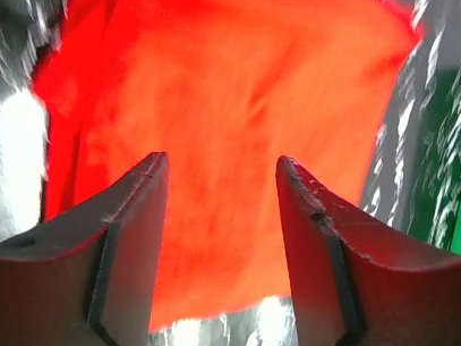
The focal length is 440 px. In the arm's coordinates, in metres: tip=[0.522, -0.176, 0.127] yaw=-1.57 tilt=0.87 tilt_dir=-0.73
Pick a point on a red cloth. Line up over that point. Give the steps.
Red cloth: pixel (210, 52)
Spot straight below the gripper: (118, 112)
Error right in the image ≈ 0.046 m
Error up in the image ≈ 0.026 m
Image right, in the arm's axes = (cos(yaw), sin(yaw)) = (cos(-1.57), sin(-1.57)) = (0.001, -1.000)
Image up, in the arm's axes = (-sin(yaw), cos(yaw)) = (1.000, 0.001)
Move = error right × image right + error up × image up = 0.046 × (0.001, -1.000) + 0.026 × (1.000, 0.001) = (0.026, -0.046) m
New position = tip + move = (0.522, -0.176) + (0.026, -0.046) = (0.548, -0.222) m
Distance to move = √(0.026² + (-0.046)²) = 0.053 m
Already lined up (within 0.02 m)? 0.053 ≥ 0.02, so no
